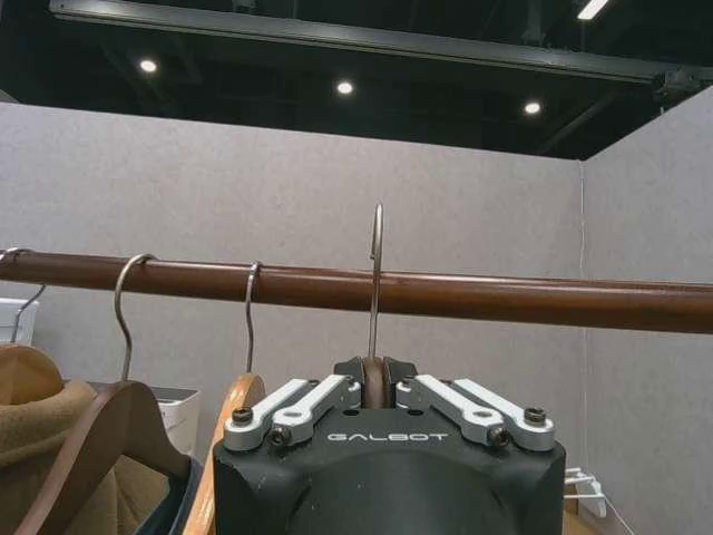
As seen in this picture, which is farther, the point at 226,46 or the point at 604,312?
the point at 226,46

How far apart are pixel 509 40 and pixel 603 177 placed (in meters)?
2.689

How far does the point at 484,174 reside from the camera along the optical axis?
6.506 ft

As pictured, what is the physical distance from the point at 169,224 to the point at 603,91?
410.5cm

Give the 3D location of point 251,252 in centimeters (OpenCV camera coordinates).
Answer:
(-43.4, -7.5, 188.7)

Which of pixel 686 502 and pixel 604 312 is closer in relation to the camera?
pixel 604 312

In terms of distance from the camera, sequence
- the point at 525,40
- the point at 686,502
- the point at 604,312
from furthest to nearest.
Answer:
the point at 525,40
the point at 686,502
the point at 604,312

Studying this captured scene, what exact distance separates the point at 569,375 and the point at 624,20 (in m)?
3.244

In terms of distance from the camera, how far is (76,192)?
187.0 centimetres

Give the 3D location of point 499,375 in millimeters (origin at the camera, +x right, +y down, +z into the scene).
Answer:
(639, 455, 1878)

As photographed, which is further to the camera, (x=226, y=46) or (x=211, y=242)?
(x=226, y=46)

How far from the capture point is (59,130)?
1894mm

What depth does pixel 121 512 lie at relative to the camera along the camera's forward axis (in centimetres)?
39.7

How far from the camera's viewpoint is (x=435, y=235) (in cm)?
194.0

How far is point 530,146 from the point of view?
5.432 meters

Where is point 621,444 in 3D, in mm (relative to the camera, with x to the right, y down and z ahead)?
(997, 646, 1599)

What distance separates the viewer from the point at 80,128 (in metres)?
1.901

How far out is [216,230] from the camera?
1888 mm

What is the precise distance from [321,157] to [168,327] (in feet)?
3.231

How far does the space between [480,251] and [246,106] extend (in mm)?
4342

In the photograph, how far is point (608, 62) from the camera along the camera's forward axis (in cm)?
350.9

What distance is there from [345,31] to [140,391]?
11.912 ft

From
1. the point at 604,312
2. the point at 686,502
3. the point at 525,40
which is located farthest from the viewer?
the point at 525,40
